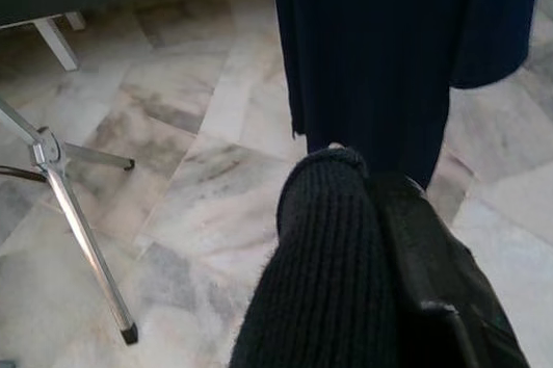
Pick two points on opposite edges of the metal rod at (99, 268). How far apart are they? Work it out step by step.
Physical size ≈ 35.4 cm
Endpoints: (51, 166), (134, 342)
Size in pixels = sqrt((134 - 51)^2 + (342 - 166)^2) = 195 px
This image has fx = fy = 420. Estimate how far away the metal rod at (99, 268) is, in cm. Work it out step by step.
Depth = focal length * physical size / size in pixels = 420 * 35.4 / 195 = 76.2 cm
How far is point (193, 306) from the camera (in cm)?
83.4
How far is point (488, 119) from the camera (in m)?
1.02
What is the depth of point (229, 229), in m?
0.93
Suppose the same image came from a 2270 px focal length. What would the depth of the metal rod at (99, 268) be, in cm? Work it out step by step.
Depth = focal length * physical size / size in pixels = 2270 * 35.4 / 195 = 412.1 cm
